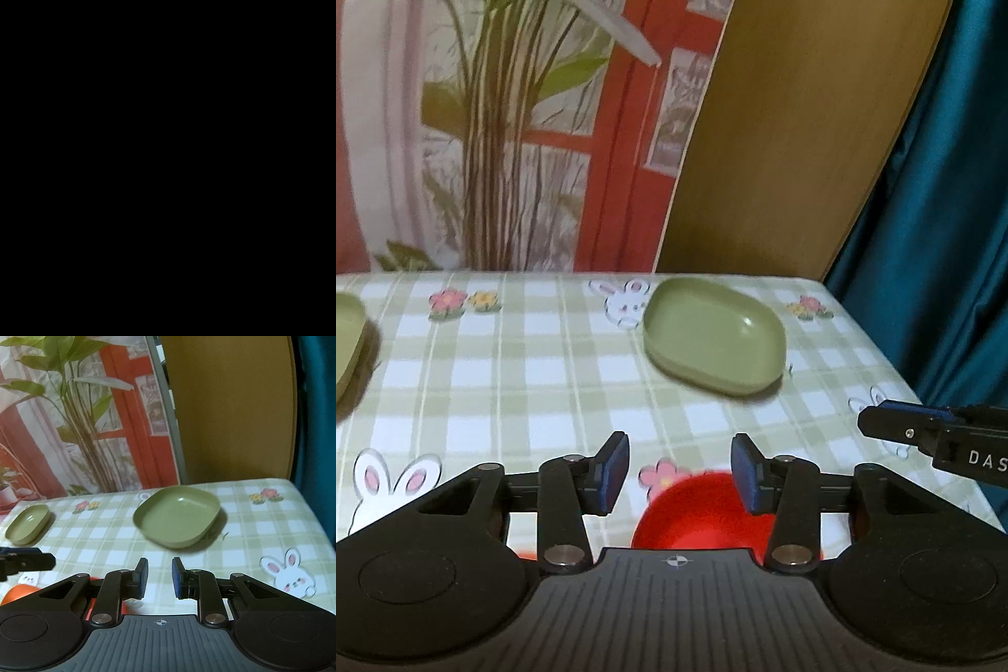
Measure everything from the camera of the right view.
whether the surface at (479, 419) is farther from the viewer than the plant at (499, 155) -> no
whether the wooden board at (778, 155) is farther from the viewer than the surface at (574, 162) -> yes
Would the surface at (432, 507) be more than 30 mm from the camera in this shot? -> yes
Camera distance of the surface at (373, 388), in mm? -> 251 mm
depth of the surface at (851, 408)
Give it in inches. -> 15.2 in
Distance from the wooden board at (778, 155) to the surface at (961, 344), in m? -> 0.374 m
